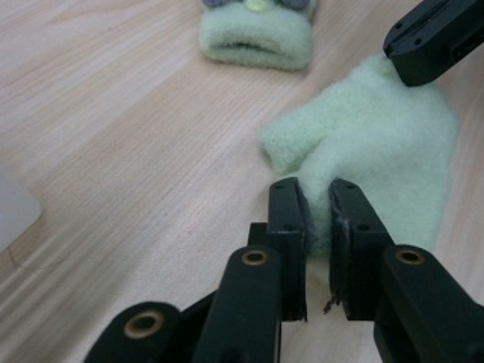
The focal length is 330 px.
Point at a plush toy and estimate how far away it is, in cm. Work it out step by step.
Location: (256, 31)
Edge pixels: (200, 35), (310, 35)
Span in pixels = 310 − 200 = 110 px
Physical span ≈ 5.8 cm
Distance = focal length × physical span / span in pixels = 330 × 5.8 / 110 = 17.4 cm
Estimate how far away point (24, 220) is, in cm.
11.5
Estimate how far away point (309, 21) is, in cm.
19.9
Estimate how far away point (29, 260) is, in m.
0.117
